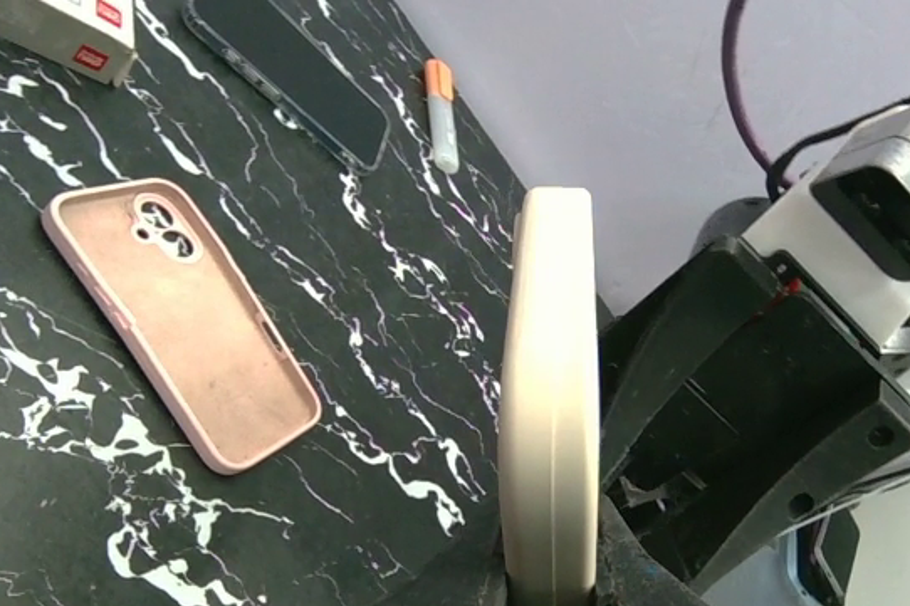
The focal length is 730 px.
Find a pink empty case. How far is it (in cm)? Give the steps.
Pixel: (183, 319)
Endpoints: (99, 187), (279, 448)
Size in the image = √((279 - 99)² + (448 - 187)²) = 317 px
Actual size ≈ 15.3 cm
Distance from the camera = focal length · actual size / size in the image = 730 · 15.3 / 317 = 35.2 cm
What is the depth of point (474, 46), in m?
0.704
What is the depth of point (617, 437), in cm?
21.7
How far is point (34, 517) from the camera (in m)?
0.284
